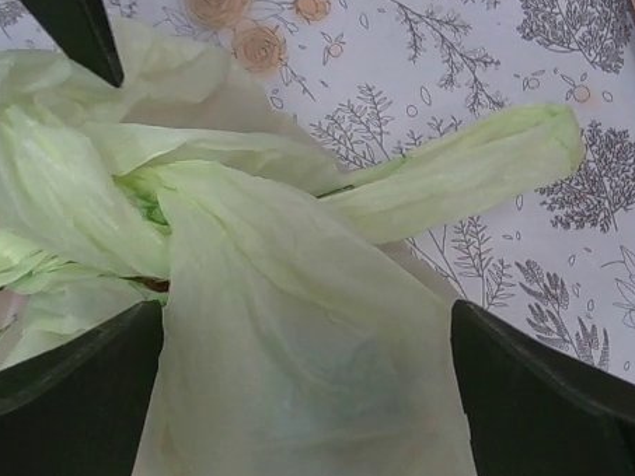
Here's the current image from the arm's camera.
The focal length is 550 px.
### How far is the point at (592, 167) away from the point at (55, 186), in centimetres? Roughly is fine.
26

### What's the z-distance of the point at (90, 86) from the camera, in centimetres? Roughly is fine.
17

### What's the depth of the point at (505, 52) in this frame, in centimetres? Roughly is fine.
30

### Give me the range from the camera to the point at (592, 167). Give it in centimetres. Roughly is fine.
29

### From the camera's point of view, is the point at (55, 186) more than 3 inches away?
Yes

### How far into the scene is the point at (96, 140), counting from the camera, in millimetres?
159

